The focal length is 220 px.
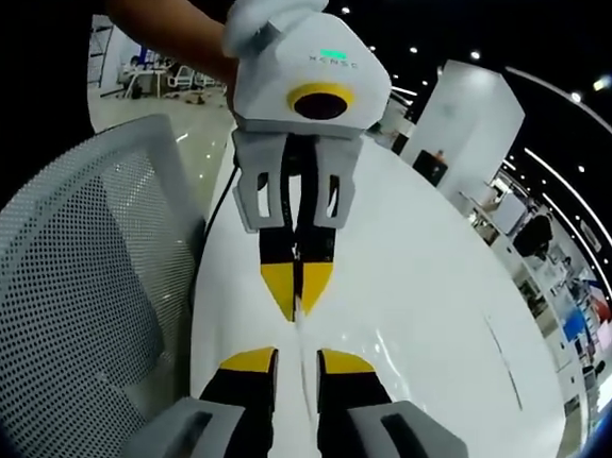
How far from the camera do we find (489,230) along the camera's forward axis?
2.309 meters

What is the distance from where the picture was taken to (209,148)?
2.257m

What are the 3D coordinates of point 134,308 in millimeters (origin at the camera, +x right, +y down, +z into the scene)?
(-135, 61, 131)

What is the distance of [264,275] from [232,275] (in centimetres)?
11.9

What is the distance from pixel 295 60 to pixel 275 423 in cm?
24.4

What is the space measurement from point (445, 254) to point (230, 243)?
1.782ft

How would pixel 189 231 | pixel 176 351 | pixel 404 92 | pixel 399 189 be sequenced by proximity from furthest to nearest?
1. pixel 404 92
2. pixel 399 189
3. pixel 189 231
4. pixel 176 351

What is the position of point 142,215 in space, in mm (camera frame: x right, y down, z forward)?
(-160, -16, 179)

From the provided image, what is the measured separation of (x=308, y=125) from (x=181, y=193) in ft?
0.659

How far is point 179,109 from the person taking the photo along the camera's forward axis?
311.2 centimetres

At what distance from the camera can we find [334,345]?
22.1 cm

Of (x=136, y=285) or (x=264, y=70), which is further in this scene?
(x=136, y=285)

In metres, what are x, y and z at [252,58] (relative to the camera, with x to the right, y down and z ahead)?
(-0.023, -0.079, 0.080)

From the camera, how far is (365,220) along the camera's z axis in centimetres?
47.7

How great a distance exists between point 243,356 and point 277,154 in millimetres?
114

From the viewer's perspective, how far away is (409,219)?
1.975 ft

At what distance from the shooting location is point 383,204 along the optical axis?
603 millimetres

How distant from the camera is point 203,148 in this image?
7.299ft

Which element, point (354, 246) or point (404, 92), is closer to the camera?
point (354, 246)

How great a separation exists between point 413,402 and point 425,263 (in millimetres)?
319

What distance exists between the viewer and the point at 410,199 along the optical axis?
773 millimetres

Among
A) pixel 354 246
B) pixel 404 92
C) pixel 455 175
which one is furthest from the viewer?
pixel 404 92

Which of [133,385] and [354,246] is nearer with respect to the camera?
[133,385]
